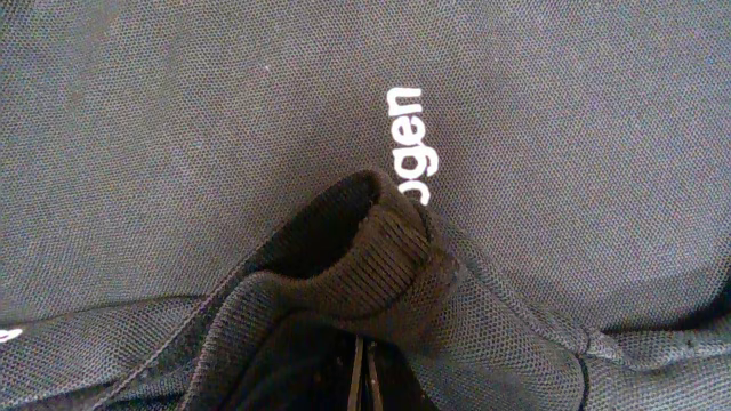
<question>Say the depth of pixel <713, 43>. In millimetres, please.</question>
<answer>98 millimetres.</answer>
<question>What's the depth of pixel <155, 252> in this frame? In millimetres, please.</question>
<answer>101 millimetres from the camera.</answer>
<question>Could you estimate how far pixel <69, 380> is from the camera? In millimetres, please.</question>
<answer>Roughly 95 millimetres from the viewpoint.</answer>
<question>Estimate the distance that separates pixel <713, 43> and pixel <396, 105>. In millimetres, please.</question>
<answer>Looks like 86 millimetres.</answer>
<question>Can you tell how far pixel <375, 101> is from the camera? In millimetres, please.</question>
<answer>Around 99 millimetres.</answer>
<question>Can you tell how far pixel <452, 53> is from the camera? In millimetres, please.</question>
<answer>I'd say 99 millimetres.</answer>
